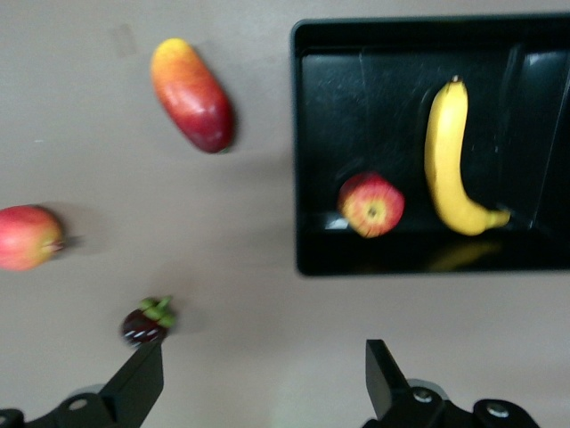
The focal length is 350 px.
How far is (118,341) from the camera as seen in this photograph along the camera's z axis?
1.720 feet

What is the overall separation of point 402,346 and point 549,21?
1.416 feet

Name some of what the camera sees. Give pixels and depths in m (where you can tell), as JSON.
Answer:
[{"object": "dark mangosteen", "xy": [146, 324], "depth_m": 0.453}, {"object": "tray", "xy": [419, 264]}, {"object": "banana", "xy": [449, 161], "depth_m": 0.385}, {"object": "apple", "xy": [371, 203], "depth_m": 0.376}]

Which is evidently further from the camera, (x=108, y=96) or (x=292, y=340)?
(x=292, y=340)

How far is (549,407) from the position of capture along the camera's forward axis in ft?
1.846

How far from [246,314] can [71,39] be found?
40.2 centimetres

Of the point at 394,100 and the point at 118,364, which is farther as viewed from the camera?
the point at 118,364

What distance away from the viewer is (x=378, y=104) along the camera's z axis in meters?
0.402

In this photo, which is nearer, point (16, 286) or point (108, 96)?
point (108, 96)

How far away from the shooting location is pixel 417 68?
38.7 cm

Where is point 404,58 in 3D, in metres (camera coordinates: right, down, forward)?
(0.131, -0.178, 0.384)

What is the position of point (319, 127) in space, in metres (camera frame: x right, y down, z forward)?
(0.037, -0.107, 0.410)

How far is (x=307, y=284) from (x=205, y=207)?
0.177 metres

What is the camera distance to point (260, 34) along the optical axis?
0.377 meters

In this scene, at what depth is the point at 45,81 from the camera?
39.2cm

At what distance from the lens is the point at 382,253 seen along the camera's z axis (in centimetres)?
40.9

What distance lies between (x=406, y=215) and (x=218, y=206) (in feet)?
0.802

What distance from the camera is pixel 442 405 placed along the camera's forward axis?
10.0 centimetres
